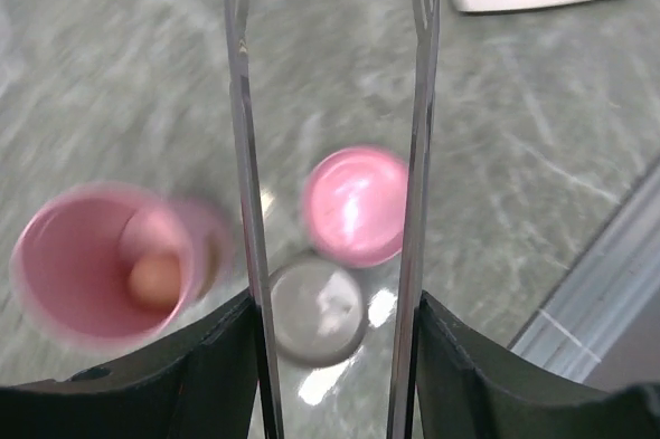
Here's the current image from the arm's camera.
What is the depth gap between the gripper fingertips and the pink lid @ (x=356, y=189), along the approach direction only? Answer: 0.237 meters.
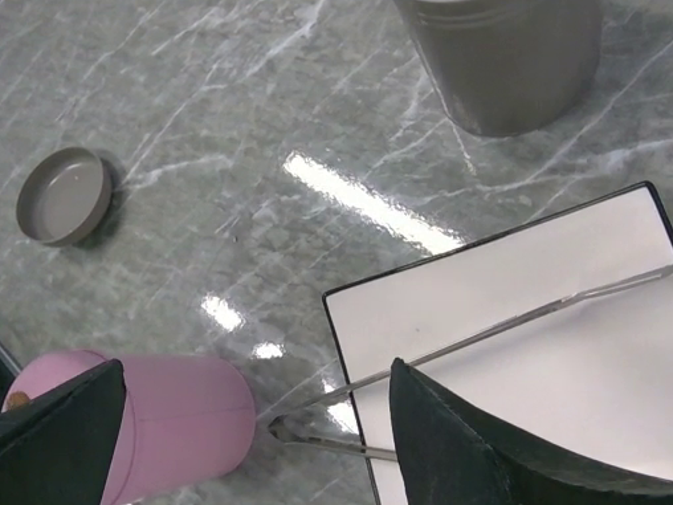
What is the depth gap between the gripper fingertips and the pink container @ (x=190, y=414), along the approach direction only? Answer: 0.091 meters.
